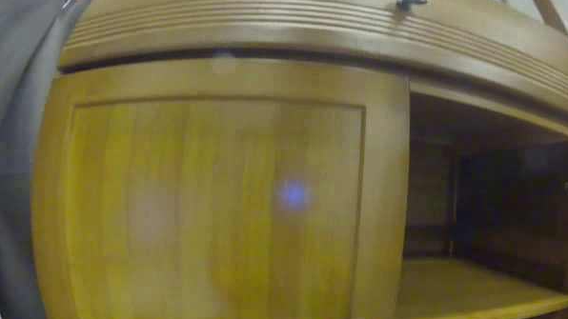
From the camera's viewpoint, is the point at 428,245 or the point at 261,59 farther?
the point at 428,245

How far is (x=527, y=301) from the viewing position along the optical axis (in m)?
0.22

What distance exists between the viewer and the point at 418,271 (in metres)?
0.39

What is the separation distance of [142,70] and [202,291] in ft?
0.63

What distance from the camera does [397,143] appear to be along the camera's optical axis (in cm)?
21.4

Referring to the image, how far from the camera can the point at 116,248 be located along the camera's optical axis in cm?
19.0

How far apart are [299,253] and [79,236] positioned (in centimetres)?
17.0

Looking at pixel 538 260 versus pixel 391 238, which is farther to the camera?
pixel 538 260

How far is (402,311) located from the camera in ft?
0.76

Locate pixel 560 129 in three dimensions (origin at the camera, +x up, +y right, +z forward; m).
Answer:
(0.063, 0.297, 0.234)

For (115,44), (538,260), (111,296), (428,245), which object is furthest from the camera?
(428,245)

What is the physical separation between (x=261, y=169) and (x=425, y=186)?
19.16 inches

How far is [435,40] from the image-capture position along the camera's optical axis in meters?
0.23

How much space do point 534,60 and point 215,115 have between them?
32.5 centimetres

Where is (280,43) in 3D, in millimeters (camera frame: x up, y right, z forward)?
(102, -5, 218)

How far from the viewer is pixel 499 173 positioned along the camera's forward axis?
1.424 ft

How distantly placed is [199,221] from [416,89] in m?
0.20

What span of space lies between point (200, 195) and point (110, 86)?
0.416 feet

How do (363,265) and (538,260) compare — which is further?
(538,260)

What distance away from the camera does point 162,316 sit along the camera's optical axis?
0.18 metres

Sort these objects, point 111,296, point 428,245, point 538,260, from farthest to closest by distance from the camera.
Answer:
point 428,245, point 538,260, point 111,296

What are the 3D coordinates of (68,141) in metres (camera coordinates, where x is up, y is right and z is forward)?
(0.028, -0.170, 0.198)

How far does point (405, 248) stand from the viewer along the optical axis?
555 millimetres
